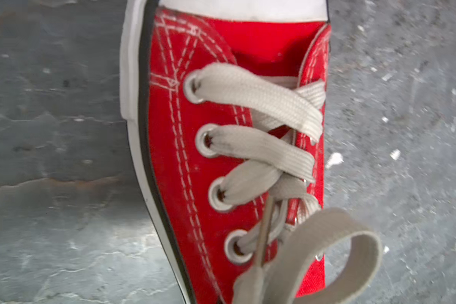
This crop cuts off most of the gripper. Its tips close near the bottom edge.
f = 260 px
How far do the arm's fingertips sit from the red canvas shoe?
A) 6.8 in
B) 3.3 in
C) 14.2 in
B

